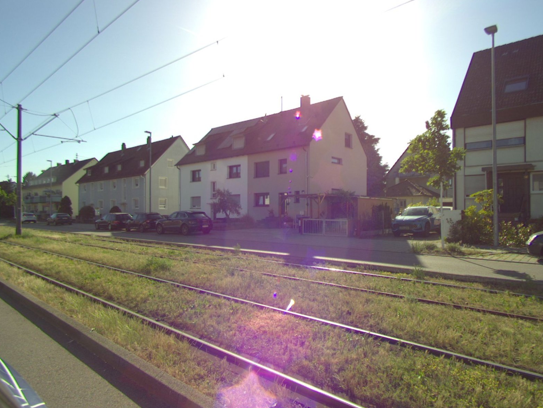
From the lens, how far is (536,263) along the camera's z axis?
9.55 meters

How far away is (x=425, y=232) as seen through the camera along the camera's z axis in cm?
1798

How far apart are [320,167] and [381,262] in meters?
19.5

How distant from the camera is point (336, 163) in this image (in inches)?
1213

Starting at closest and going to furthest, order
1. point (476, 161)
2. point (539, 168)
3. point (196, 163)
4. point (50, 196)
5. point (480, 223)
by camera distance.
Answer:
point (480, 223) → point (539, 168) → point (476, 161) → point (196, 163) → point (50, 196)

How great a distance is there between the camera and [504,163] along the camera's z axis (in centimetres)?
1862

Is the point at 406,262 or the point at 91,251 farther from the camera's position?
the point at 91,251

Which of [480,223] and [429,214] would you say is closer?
[480,223]

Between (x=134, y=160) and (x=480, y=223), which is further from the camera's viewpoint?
(x=134, y=160)

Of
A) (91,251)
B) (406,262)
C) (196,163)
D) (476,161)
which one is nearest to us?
(406,262)

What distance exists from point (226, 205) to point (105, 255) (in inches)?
660

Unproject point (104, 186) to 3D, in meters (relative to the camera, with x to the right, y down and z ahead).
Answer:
(-25.16, -2.54, 53.00)

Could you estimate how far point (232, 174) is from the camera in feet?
115

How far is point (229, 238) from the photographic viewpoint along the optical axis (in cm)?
1980

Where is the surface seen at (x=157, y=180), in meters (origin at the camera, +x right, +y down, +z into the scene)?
(-15.15, -3.05, 46.46)

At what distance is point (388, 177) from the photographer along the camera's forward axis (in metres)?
52.5

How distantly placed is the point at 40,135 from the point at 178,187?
28.6 metres

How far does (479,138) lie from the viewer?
19.4m

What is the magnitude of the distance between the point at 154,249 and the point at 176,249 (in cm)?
83

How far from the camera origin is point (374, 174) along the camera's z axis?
52.1 metres

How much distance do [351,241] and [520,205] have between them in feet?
32.6

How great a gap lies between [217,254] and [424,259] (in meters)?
6.46

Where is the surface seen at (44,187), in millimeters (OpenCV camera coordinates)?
(-44934, -3205, 69834)
